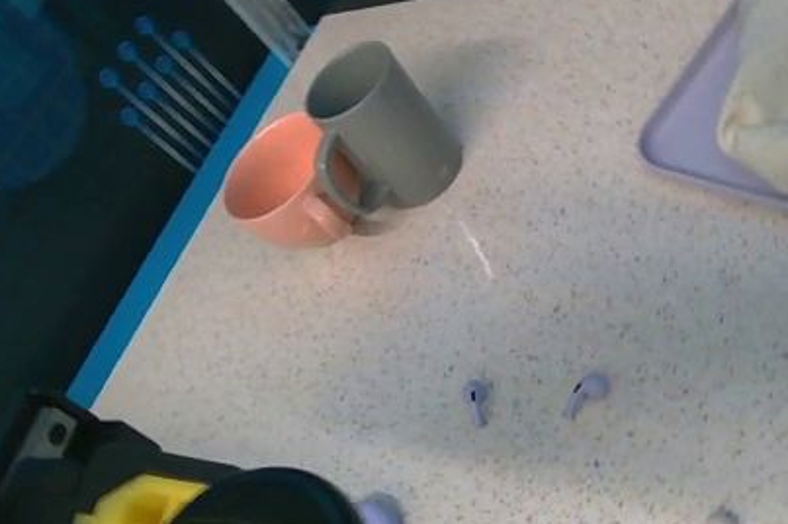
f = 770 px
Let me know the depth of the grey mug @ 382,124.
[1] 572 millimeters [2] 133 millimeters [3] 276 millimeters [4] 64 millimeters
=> 1
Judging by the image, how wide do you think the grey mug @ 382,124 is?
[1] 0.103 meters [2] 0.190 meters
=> 1
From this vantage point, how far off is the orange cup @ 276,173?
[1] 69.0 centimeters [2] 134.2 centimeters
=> 1
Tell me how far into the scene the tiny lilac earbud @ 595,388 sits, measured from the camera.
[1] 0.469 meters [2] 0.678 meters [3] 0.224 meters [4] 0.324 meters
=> 1
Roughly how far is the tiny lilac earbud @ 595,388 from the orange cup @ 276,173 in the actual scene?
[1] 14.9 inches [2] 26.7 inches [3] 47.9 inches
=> 1
